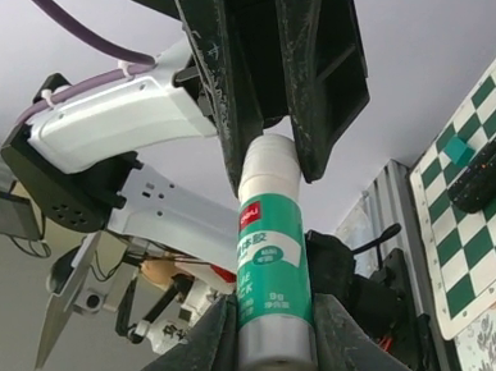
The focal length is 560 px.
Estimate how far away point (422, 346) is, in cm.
56.8
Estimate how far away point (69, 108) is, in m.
0.440
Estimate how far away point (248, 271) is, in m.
0.143
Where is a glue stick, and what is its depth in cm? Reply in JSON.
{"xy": [277, 353], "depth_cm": 12.1}
